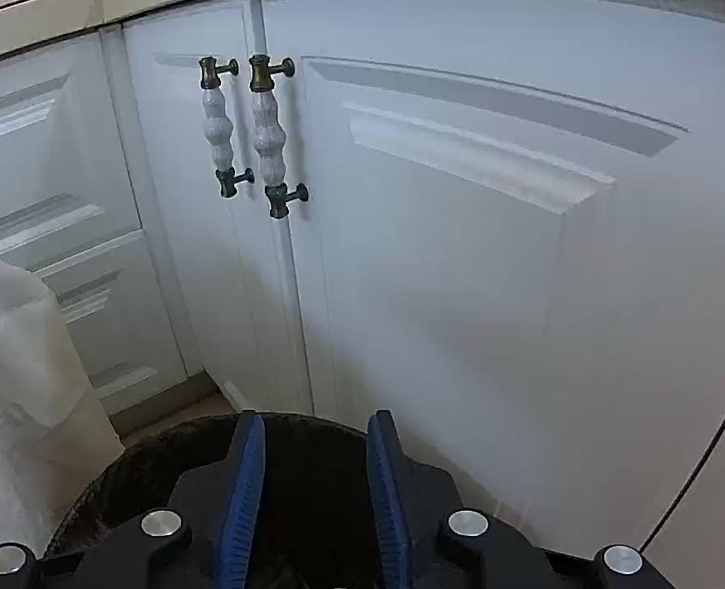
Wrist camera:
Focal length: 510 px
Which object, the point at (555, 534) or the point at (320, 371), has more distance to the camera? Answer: point at (320, 371)
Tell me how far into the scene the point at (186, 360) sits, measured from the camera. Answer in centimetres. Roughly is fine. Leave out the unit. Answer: 89
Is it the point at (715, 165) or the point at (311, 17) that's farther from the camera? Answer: point at (311, 17)
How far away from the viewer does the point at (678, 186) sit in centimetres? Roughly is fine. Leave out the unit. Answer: 16
